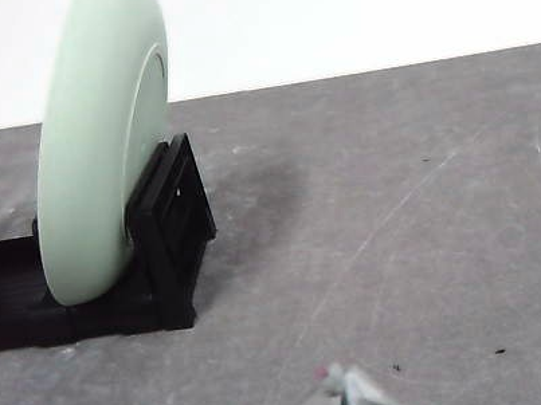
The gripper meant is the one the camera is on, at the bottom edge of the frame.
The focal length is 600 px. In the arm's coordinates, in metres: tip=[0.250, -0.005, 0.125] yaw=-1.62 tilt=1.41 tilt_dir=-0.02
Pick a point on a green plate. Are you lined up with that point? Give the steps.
Green plate: pixel (100, 132)
Where the gripper would land if lowered straight down: below the picture
Offset right in the picture ≈ -0.114 m
Offset up in the picture ≈ 0.175 m
Picture right, in the arm's axes = (cos(yaw), sin(yaw)) = (cos(-1.62), sin(-1.62)) = (-0.049, -0.999)
Picture up, in the arm's axes = (-sin(yaw), cos(yaw)) = (0.999, -0.049)
Move = offset right · picture right + offset up · picture up = -0.114 · (-0.049, -0.999) + 0.175 · (0.999, -0.049) = (0.180, 0.105) m
Goal = tip + move = (0.250, -0.005) + (0.180, 0.105) = (0.430, 0.100) m
Distance to move = √(0.180² + 0.105²) = 0.208 m
Lined up (within 0.02 m)? 0.208 ≥ 0.02, so no
